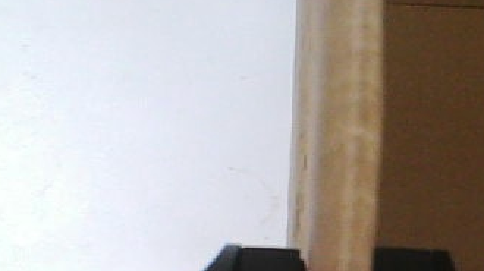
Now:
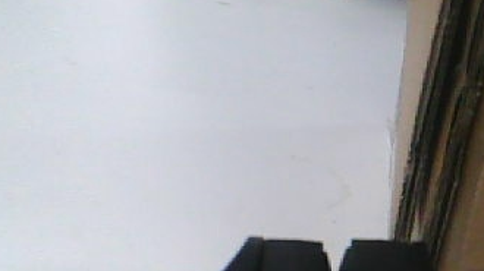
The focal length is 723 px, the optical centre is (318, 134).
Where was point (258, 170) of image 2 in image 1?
[209, 196]
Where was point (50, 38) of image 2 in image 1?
[4, 46]
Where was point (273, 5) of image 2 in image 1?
out of view
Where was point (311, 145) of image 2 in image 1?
[251, 159]
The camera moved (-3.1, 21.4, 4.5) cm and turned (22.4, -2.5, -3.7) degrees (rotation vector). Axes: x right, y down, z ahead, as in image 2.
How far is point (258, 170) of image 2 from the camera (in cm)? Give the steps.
Same point in image 1: (209, 196)
Lens distortion: small
Without the rotation = (209, 196) rotated by (-22.4, 2.5, 3.7) degrees = (216, 498)
Parallax in y = 498 - 170 = 328 px
Pixels from centre = 498 - 134 = 364 px
Depth = (focal length * move down - pixels from centre * move ahead) / parallax = (723 * 21.4 - 364 * 4.5) / 328 = (15472.2 - 1638) / 328 = 13834.2 / 328 = 42.2 cm
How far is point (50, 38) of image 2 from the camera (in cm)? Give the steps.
Same point in image 1: (4, 46)
Lens distortion: small
Without the rotation = (4, 46) rotated by (-22.4, 2.5, 3.7) degrees = (31, 313)
Parallax in y = 313 - 38 = 275 px
Pixels from centre = 313 - 134 = 179 px
Depth = (focal length * move down - pixels from centre * move ahead) / parallax = (723 * 21.4 - 179 * 4.5) / 275 = (15472.2 - 805.5) / 275 = 14666.7 / 275 = 53.3 cm
